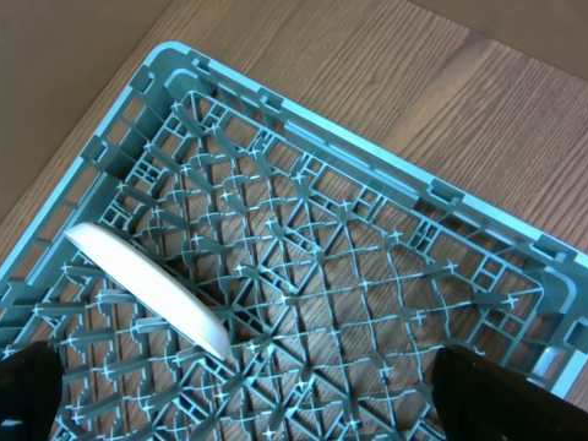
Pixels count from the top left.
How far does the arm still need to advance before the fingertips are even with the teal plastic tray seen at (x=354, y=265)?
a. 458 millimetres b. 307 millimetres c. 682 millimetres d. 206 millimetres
b. 307 millimetres

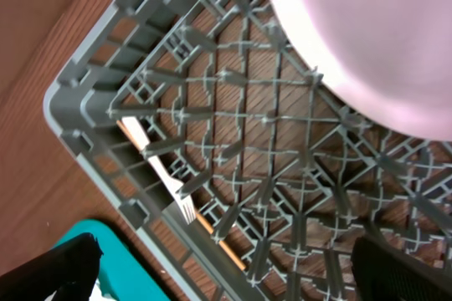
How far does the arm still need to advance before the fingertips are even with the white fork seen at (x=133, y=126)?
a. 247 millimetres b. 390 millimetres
a. 247 millimetres

